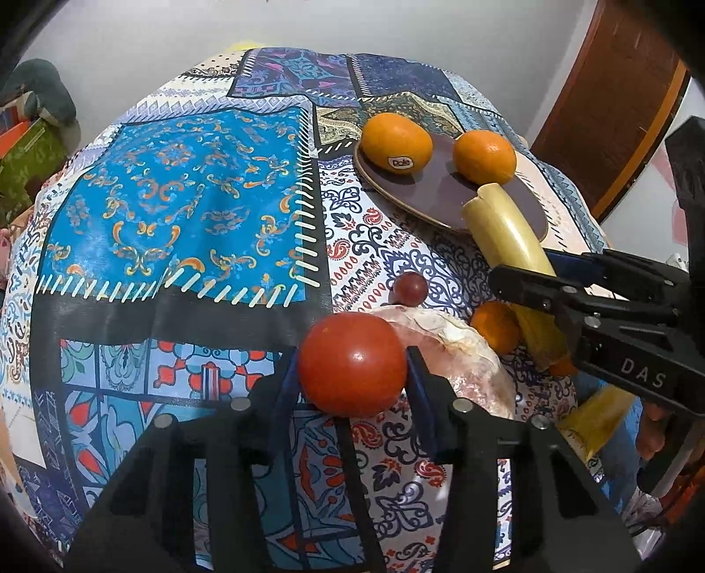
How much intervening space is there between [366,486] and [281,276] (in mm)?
122

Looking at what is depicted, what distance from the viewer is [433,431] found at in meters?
0.069

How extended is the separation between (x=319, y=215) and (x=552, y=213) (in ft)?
0.937

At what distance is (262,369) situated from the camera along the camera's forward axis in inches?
4.72

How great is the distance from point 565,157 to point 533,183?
6.199 ft

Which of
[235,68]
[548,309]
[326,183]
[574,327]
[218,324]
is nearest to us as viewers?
[574,327]

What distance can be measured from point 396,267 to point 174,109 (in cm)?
34.1

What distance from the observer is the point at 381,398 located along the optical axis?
0.309 ft

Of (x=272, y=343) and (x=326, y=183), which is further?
(x=326, y=183)

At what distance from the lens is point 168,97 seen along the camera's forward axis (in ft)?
0.777

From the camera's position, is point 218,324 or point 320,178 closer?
point 218,324

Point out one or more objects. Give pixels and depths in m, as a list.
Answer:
- pale pink crumpled bag [463, 353]: 0.128 m
- dark brown plate [423, 194]: 0.216 m
- yellow-green banana [507, 229]: 0.130 m
- red tomato [353, 364]: 0.093 m
- small dark red fruit [411, 287]: 0.144 m
- small orange fruit [496, 326]: 0.138 m

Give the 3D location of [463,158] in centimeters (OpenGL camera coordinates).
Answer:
(10.6, 12.1, -22.5)

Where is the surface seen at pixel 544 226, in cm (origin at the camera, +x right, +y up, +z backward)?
(17.2, 5.1, -19.5)

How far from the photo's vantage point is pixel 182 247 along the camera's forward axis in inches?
5.27

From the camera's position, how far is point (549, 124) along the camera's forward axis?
1.404 metres

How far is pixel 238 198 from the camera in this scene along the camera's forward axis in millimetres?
182

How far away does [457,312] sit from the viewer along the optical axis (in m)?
0.163
